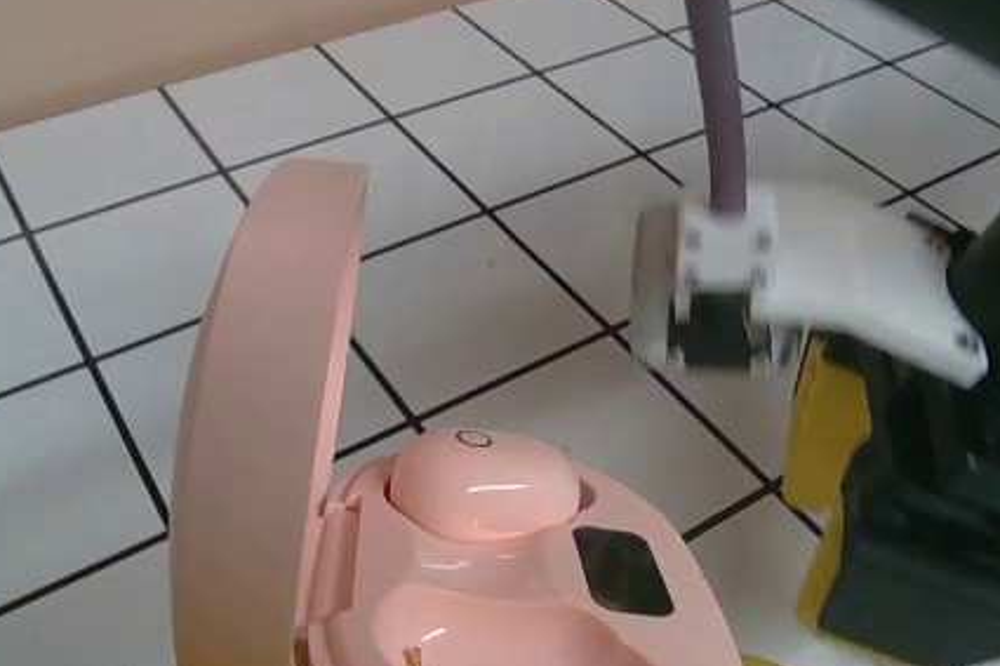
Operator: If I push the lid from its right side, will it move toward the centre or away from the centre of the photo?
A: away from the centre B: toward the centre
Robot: A
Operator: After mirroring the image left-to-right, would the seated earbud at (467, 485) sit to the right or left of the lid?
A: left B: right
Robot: A
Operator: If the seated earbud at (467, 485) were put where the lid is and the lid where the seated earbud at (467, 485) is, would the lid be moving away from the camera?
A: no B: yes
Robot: B
